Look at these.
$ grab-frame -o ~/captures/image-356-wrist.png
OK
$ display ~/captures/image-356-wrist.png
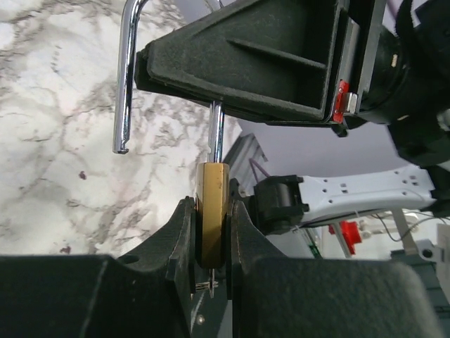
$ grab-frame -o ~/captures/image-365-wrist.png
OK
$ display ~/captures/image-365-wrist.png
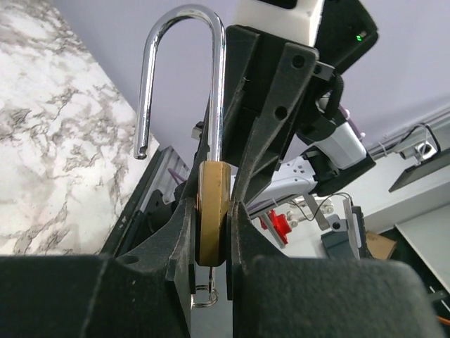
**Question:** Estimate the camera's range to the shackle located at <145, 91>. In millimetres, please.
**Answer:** 139

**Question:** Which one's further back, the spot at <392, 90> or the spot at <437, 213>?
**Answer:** spot at <437, 213>

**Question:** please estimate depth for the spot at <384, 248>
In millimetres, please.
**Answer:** 2702

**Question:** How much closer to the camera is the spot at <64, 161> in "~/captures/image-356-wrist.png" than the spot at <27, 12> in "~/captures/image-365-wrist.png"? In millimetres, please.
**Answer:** 218

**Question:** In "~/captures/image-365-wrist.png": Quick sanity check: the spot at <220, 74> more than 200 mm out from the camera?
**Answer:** no

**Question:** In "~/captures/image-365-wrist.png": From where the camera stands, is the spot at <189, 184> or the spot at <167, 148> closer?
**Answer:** spot at <189, 184>

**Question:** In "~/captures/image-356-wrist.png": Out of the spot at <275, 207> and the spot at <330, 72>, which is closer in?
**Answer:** spot at <330, 72>

